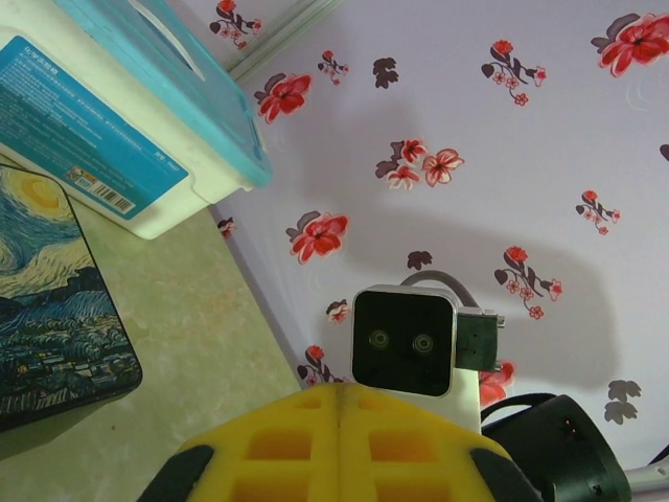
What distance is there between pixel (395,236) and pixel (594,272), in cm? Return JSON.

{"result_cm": 30.6}

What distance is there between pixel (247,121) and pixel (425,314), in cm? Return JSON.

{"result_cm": 45.5}

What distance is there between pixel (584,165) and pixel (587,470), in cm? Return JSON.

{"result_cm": 55.8}

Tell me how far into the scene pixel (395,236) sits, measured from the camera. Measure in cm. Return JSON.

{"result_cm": 70.4}

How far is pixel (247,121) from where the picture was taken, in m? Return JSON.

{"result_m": 0.546}

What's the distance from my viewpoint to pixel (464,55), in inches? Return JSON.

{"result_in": 27.2}

